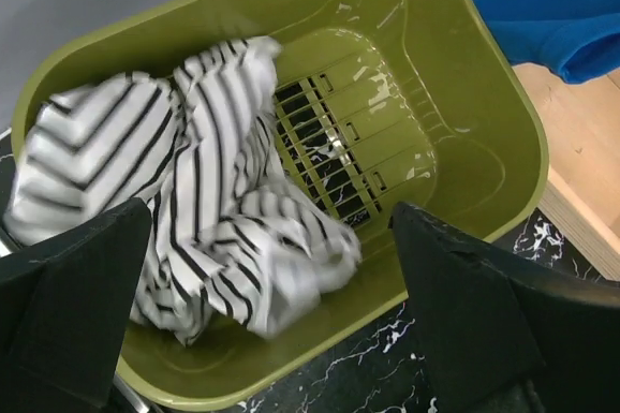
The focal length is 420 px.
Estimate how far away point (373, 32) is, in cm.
47.3
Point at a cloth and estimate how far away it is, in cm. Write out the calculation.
Position in the image: (241, 247)
Edge pixels: (118, 75), (214, 310)
Apparent size = sqrt((214 - 118)^2 + (310 - 75)^2) = 254 px
Physical size ≈ 20.3 cm
Depth = focal length * physical size / apparent size = 420 * 20.3 / 254 = 33.6 cm
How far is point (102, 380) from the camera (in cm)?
11.1
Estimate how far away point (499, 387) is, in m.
0.080
